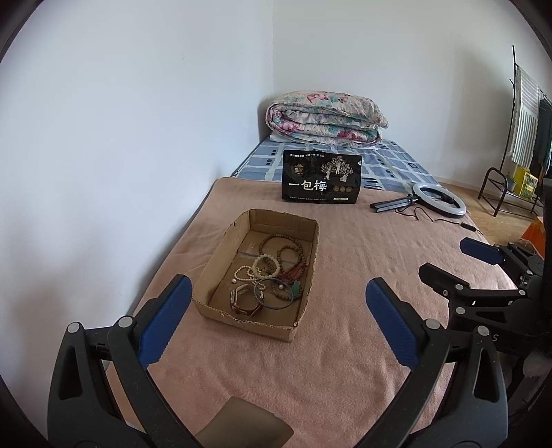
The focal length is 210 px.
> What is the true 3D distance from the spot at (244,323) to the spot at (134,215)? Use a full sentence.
The Euclidean distance from the spot at (244,323) to the spot at (134,215) measures 0.288 m.
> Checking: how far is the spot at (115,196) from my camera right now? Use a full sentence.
The spot at (115,196) has a depth from the camera of 0.292 m.
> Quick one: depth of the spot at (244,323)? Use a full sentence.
The spot at (244,323) has a depth from the camera of 0.269 m.
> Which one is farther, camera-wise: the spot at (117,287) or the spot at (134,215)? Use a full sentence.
Of the spot at (117,287) and the spot at (134,215), the one farther from the camera is the spot at (134,215).
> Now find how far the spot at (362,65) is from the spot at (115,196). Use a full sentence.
The Euclidean distance from the spot at (115,196) to the spot at (362,65) measures 1.761 m.
